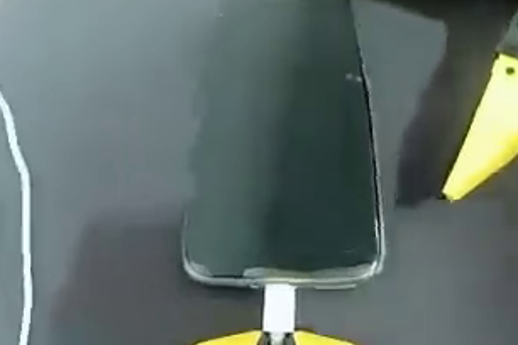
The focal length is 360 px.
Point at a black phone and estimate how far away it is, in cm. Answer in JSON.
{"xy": [285, 205], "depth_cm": 14.2}
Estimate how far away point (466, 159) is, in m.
0.106
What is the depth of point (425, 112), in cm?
14.9
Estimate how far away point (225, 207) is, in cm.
14.7
